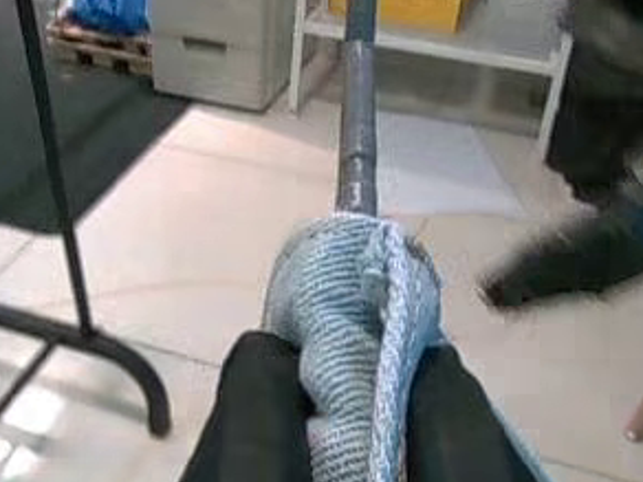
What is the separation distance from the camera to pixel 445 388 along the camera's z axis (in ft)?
0.268

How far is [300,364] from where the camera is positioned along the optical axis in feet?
0.279

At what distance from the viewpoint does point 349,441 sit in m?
0.075

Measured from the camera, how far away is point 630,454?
119.5 centimetres

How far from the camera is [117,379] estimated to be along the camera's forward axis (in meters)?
1.188

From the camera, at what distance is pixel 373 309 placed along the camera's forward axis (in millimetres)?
86

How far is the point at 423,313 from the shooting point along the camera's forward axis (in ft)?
0.280

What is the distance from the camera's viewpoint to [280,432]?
7.6 cm
